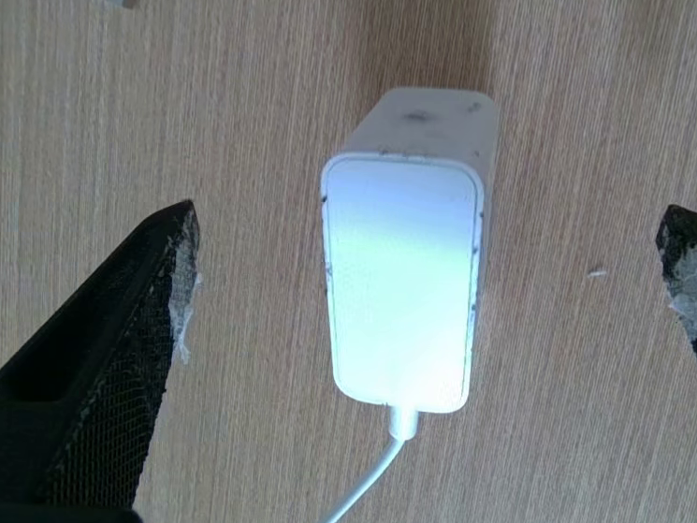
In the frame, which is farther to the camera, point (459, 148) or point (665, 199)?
point (665, 199)

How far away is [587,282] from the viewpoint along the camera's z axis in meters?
0.163

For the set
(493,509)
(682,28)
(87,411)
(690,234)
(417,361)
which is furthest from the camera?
(493,509)

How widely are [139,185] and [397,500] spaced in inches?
4.91

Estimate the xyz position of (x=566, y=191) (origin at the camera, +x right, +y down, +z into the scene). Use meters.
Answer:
(0.059, -0.019, 0.162)

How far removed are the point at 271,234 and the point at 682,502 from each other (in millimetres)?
138

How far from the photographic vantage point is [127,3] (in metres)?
0.179

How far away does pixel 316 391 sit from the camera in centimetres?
18.9

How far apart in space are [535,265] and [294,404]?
0.280 ft

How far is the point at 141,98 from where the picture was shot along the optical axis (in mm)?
187

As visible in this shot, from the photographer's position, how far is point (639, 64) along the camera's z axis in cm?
15.2

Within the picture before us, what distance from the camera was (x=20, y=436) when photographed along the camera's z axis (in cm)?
6.9

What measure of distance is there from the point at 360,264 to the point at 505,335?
0.239ft

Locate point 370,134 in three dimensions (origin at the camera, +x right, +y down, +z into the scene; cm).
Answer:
(0.4, -2.4, 11.6)

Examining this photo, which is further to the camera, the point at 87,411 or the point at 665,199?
the point at 665,199

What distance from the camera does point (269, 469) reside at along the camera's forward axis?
19.7cm

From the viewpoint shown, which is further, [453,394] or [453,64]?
[453,64]

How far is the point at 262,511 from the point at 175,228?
0.419 ft

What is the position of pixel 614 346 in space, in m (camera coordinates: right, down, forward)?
(0.072, 0.023, 0.162)

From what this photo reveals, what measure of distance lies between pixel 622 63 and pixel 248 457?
6.32 inches

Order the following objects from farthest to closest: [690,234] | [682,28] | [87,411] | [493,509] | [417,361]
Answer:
[493,509], [682,28], [417,361], [690,234], [87,411]

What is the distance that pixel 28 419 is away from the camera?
2.78 inches

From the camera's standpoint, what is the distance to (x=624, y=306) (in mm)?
160
